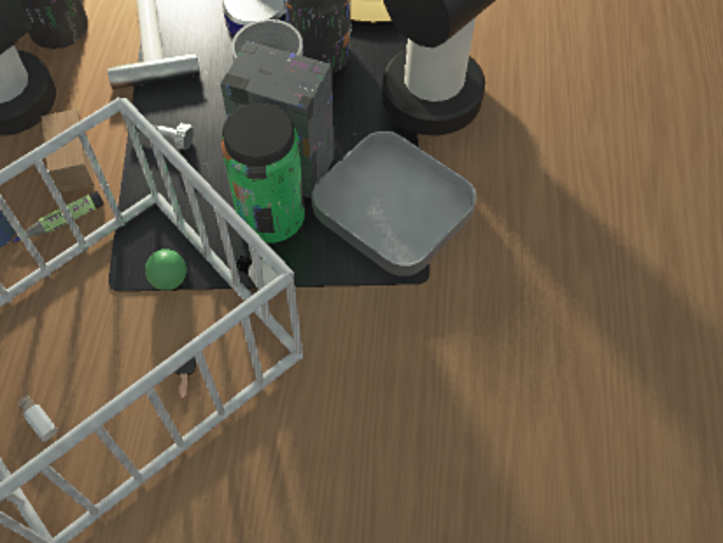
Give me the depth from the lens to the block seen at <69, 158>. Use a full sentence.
The distance between the lens and the block seen at <69, 158> is 88.5 cm.

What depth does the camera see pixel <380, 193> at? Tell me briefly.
In camera coordinates, pixel <380, 193> has a depth of 91.1 cm.

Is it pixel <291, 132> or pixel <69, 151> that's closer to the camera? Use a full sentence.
Between pixel <291, 132> and pixel <69, 151>, the one more in the foreground is pixel <291, 132>.

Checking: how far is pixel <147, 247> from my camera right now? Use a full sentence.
The distance between the camera and pixel <147, 247> comes out to 87.6 cm.

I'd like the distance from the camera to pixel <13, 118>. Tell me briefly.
In camera coordinates, pixel <13, 118> has a depth of 92.8 cm.

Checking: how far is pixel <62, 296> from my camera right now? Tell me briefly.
Looking through the camera, pixel <62, 296> is about 84.7 cm away.

